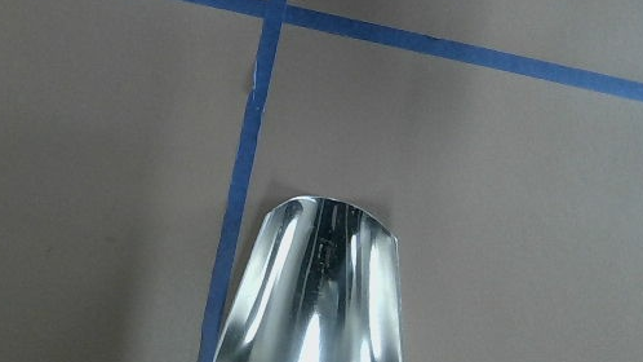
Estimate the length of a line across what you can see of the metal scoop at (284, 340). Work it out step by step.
Physical size ≈ 10.0 cm
Opposite edges: (218, 340), (400, 340)
Size in pixels = 400 - 218 = 182 px
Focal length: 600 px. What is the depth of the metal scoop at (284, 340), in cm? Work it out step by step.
Distance = focal length · physical size / size in pixels = 600 · 10.0 / 182 = 33.0 cm
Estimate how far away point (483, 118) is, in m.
0.340
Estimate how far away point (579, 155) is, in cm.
34.6
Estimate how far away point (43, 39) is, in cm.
31.8
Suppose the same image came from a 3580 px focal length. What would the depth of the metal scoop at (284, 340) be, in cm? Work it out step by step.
Distance = focal length · physical size / size in pixels = 3580 · 10.0 / 182 = 196.7 cm
